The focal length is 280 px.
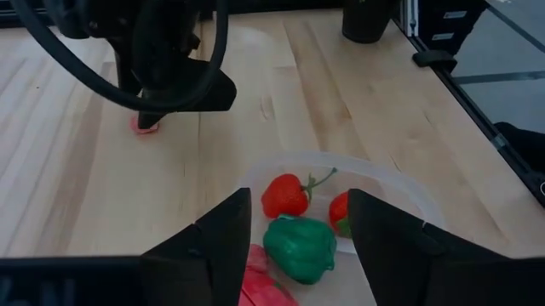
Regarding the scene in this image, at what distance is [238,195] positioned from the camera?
99 millimetres

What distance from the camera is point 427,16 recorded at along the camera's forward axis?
1.792ft

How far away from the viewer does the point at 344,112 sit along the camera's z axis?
354 mm

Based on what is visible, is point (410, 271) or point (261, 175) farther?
point (261, 175)

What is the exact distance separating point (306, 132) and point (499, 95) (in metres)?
1.84

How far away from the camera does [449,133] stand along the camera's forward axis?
337 mm

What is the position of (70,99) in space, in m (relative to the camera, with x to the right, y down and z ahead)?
(-0.268, -0.074, 0.358)

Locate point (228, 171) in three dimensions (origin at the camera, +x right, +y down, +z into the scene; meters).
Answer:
(-0.049, 0.017, 0.295)

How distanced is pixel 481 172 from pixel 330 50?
27.0 centimetres

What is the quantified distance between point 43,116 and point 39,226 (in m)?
0.16

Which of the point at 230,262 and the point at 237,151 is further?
the point at 237,151

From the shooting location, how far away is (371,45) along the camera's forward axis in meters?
0.45

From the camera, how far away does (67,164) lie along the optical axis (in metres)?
0.30

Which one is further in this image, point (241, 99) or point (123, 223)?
point (241, 99)

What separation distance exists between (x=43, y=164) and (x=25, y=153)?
0.100 ft

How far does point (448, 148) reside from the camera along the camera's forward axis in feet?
1.06

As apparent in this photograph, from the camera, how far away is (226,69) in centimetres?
40.2
